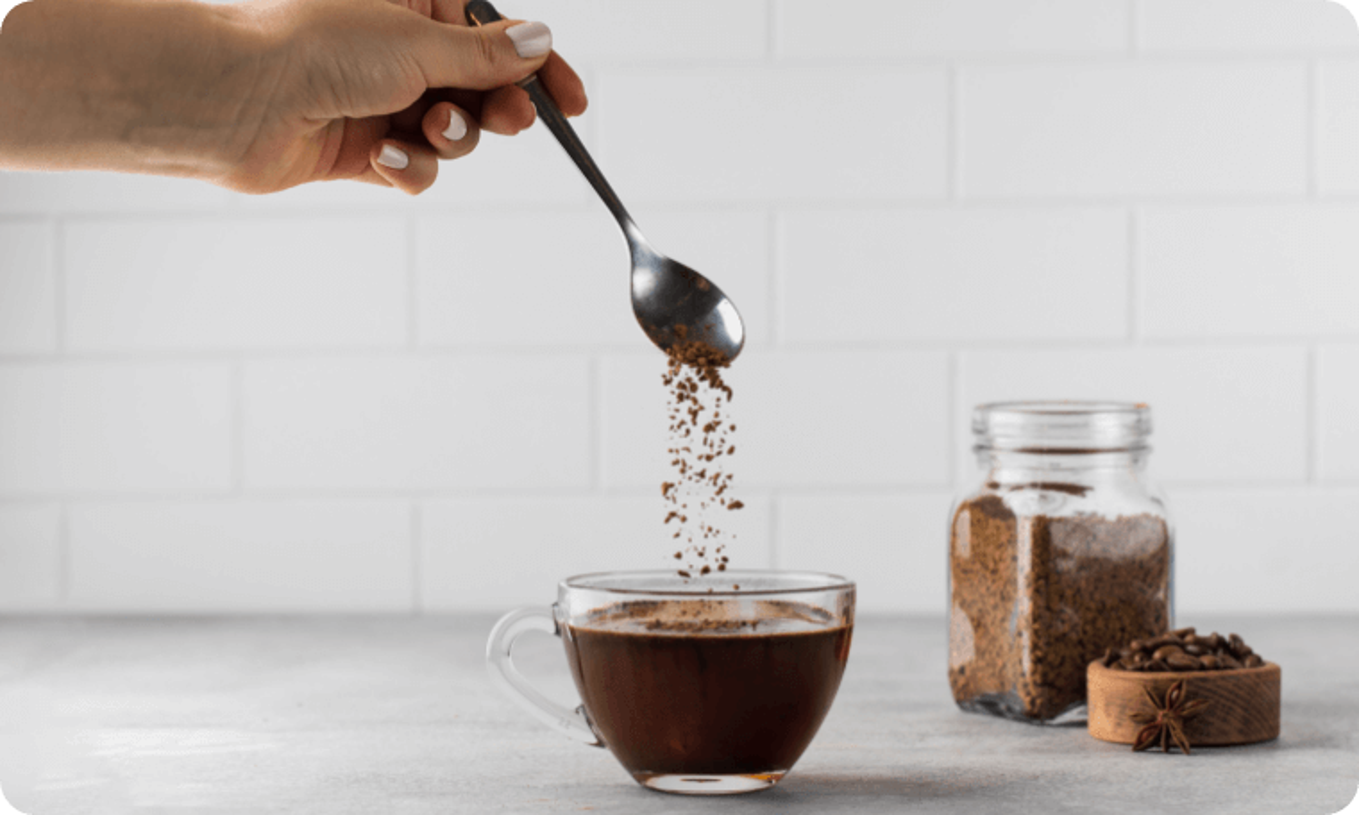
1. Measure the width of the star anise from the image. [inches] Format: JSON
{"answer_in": 1.0}
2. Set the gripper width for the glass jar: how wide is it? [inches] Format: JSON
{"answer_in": 3.4}
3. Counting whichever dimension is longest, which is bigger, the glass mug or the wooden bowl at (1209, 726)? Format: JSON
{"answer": "glass mug"}
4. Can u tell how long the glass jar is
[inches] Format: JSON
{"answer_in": 4.9}
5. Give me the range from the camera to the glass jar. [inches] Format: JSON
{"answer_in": 31.0}
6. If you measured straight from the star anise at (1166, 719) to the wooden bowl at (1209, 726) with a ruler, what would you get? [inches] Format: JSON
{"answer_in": 0.8}
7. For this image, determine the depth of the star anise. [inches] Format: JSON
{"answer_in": 29.4}
